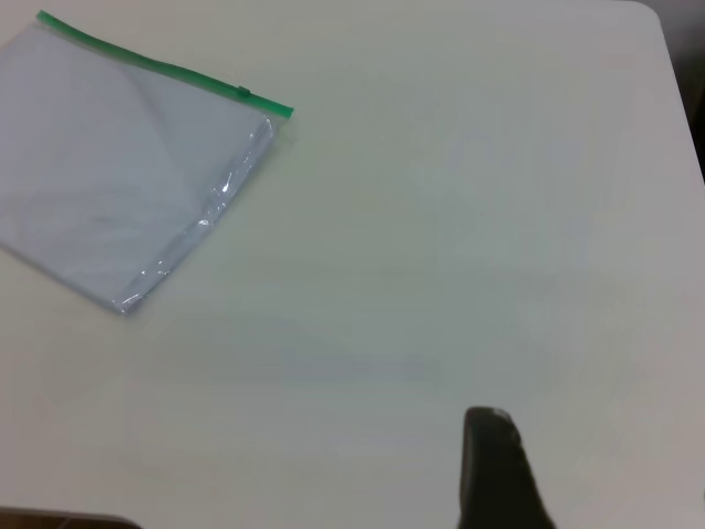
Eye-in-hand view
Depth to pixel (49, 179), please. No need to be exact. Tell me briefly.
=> Along the camera's viewing axis, pixel (49, 179) is 55 centimeters out.
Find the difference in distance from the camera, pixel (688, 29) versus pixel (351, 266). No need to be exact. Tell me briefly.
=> The depth of pixel (688, 29) exceeds that of pixel (351, 266) by 32 centimeters.
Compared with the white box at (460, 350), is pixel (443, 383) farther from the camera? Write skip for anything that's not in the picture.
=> skip
